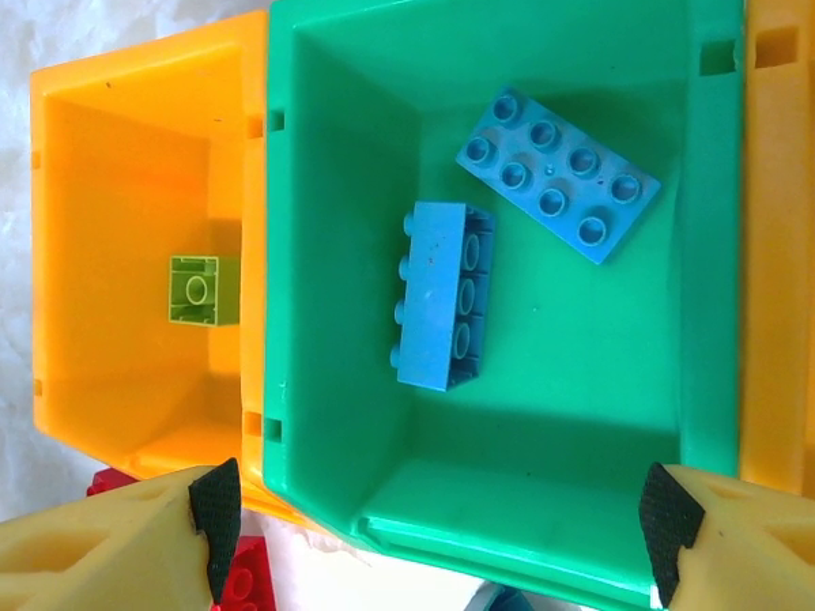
| the flat blue brick at [558, 176] z-depth | 17.5 cm |
| claw alignment to the flat blue brick at [558, 176] | 4.0 cm to the right, 3.0 cm up |
| side offset from the gripper to the tipped blue brick at [442, 295] | 0.2 cm to the right |
| the green bin at [585, 353] depth along approach from the gripper tips | 9.3 cm |
| TCP to the tipped blue brick at [442, 295] along tool axis | 9.2 cm |
| gap fingertips the lime green brick at [202, 291] | 19.1 cm |
